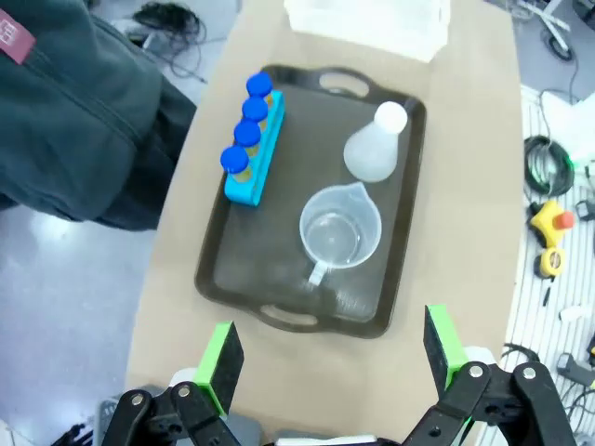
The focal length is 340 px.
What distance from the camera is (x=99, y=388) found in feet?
4.23

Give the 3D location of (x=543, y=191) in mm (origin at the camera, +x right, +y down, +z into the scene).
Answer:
(562, -84, 632)

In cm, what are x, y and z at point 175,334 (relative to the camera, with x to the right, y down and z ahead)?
(-19.1, 16.3, 48.0)

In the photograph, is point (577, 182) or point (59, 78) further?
point (577, 182)

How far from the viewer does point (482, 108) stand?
1.782 ft

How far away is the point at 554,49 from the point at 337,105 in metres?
2.19

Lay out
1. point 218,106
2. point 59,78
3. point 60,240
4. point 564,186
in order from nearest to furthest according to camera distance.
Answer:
point 59,78, point 218,106, point 564,186, point 60,240

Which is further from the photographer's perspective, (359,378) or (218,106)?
(218,106)

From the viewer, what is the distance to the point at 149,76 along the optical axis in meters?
0.51

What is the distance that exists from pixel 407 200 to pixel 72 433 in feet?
5.78

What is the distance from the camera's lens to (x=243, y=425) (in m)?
0.42

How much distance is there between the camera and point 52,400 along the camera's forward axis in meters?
1.27

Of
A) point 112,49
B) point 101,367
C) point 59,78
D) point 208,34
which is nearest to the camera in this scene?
point 59,78

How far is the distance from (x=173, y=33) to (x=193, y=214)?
1.62 m

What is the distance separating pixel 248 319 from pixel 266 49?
0.47m

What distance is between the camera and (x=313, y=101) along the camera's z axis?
1.765 ft

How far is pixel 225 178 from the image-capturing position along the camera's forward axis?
0.48m

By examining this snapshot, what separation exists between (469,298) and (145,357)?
20.72 inches

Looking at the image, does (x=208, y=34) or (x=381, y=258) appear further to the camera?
(x=208, y=34)

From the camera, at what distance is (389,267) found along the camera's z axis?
19.26 inches

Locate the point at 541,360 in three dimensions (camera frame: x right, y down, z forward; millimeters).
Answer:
(555, 302, 589)

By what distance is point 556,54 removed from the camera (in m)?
1.57

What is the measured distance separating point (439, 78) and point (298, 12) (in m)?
0.28
